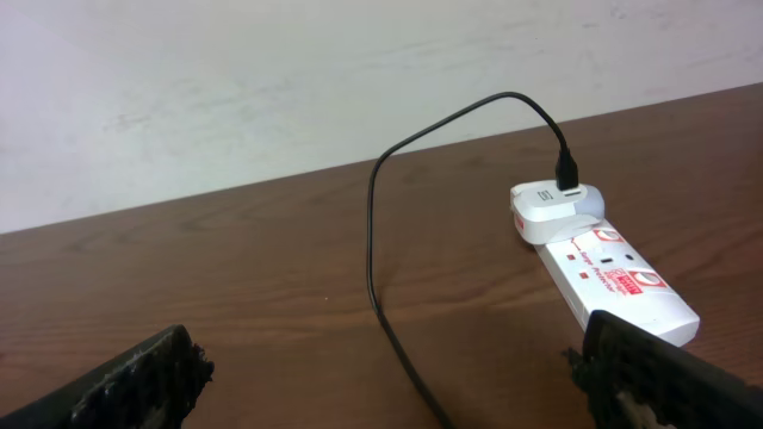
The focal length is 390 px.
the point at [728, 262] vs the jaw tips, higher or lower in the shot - Higher.
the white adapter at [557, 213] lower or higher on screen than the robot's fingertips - Higher.
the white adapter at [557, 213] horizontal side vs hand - Right.
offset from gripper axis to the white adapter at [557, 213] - 5.7 inches right and 2.4 inches down.
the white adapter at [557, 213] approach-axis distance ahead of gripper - 8.5 inches.
